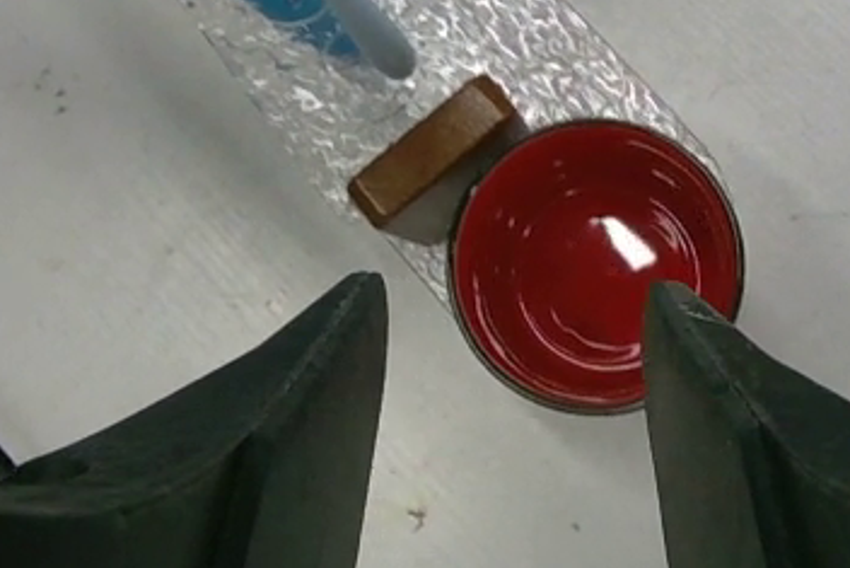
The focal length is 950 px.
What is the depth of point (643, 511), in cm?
35.5
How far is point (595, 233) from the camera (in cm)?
35.5
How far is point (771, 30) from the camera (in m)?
0.377
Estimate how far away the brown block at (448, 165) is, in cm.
29.8
